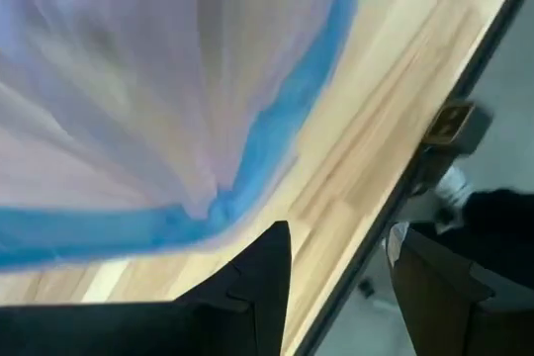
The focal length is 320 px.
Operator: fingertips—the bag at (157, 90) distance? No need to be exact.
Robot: About 234 millimeters
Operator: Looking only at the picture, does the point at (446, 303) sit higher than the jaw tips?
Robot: No
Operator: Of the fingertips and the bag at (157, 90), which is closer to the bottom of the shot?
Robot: The fingertips
